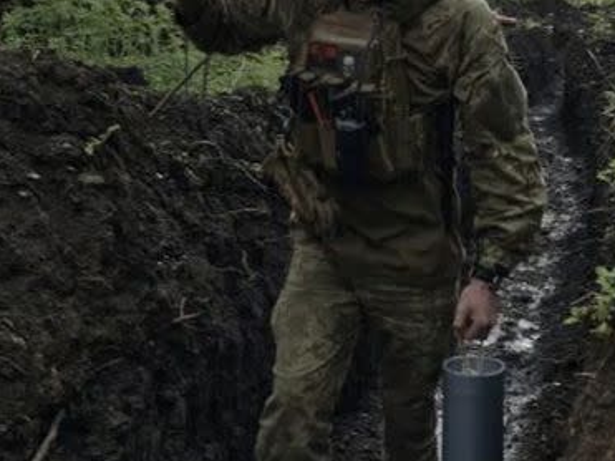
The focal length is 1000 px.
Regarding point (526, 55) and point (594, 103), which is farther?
point (526, 55)

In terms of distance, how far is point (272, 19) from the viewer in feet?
11.8

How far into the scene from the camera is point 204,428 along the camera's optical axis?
13.7 feet

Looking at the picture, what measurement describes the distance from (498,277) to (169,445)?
1.47m

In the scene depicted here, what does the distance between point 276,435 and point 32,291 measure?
99 centimetres

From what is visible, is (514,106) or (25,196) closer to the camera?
(514,106)

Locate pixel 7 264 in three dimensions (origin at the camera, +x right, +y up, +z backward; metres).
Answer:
(-1.03, -0.12, -3.61)

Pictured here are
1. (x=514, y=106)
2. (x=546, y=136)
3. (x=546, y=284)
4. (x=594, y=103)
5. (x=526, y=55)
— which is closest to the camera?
(x=514, y=106)

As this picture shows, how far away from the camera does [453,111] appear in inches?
137

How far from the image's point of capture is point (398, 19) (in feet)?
10.7

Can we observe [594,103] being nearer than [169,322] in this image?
No

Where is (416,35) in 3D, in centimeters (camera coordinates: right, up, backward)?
(36, 64, -329)

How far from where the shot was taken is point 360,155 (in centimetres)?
333

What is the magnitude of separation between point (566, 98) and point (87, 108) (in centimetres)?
1099

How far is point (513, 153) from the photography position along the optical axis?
3267mm

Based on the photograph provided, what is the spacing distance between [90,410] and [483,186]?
1.54 metres

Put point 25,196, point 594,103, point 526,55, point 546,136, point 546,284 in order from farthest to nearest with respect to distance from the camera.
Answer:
point 526,55, point 546,136, point 594,103, point 546,284, point 25,196

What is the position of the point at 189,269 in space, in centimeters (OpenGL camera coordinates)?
(-49, -17, -434)

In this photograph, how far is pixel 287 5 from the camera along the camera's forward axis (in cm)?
354

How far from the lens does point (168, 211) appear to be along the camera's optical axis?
179 inches

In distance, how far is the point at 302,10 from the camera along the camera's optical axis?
3.49 meters

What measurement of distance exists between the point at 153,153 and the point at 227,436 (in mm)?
1343

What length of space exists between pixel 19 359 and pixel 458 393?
145 cm
